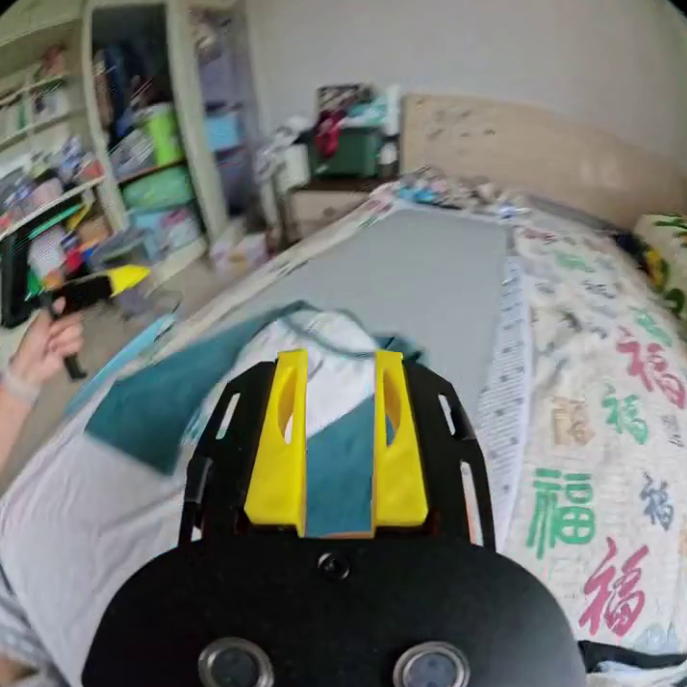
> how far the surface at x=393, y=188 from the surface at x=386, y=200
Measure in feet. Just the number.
0.9
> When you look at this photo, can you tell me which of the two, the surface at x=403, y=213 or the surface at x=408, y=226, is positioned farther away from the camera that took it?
surface at x=403, y=213
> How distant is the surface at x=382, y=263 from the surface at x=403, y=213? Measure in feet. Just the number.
2.2
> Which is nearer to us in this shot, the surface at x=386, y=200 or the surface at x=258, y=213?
surface at x=386, y=200
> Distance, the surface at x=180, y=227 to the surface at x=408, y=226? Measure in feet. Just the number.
7.5
